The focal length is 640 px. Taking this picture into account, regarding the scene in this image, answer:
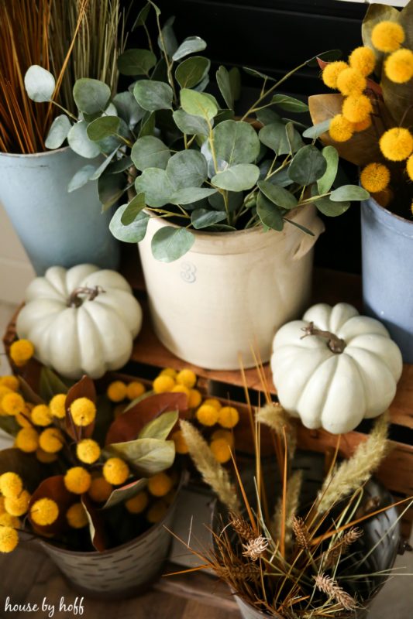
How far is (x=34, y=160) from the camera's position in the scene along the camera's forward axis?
2.80 feet

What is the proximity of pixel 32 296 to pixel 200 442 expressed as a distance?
1.21 feet

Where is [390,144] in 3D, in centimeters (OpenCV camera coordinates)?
(19, -17, 66)

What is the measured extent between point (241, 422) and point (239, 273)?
0.29m

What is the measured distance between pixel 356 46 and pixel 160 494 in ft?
2.23

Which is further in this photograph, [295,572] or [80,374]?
[80,374]

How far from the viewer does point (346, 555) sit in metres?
0.89

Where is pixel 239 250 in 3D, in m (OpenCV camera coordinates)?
(0.04, -0.07, 0.78)

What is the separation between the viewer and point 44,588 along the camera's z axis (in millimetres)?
1010

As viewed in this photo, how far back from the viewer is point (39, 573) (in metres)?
1.03

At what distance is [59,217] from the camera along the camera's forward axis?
94cm

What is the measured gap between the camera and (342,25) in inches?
33.8

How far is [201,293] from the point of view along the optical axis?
851mm

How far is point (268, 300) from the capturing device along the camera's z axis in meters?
0.88

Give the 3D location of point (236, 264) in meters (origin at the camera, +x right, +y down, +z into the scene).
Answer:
(0.04, -0.06, 0.80)

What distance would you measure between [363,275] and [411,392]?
7.2 inches

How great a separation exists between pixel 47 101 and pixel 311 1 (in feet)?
1.24

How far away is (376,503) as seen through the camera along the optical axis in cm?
85

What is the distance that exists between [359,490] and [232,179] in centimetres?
43

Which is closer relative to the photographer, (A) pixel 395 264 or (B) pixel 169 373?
(A) pixel 395 264
